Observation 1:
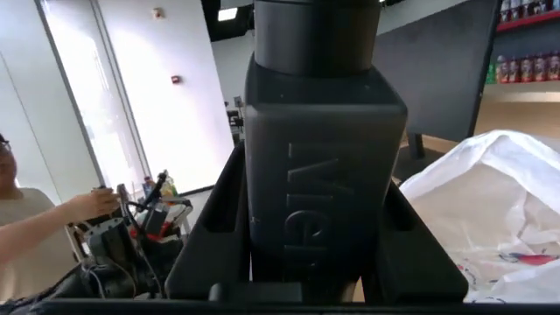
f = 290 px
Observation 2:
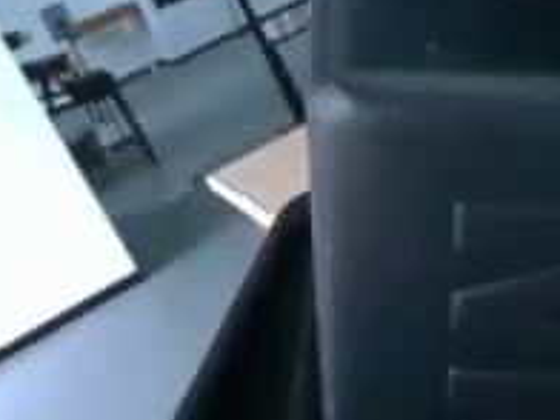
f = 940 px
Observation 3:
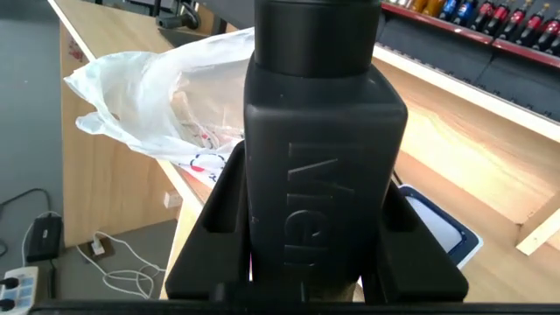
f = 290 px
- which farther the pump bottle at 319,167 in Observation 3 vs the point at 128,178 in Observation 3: the point at 128,178 in Observation 3
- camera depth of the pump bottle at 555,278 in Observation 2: 0.06 m
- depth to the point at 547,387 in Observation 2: 0.07 m
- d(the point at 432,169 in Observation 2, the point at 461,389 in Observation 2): 0.02 m
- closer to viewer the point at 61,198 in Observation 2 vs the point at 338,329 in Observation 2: the point at 338,329 in Observation 2
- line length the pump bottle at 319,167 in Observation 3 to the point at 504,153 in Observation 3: 0.59 m
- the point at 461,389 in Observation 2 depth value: 0.07 m
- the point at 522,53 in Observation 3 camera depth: 1.24 m
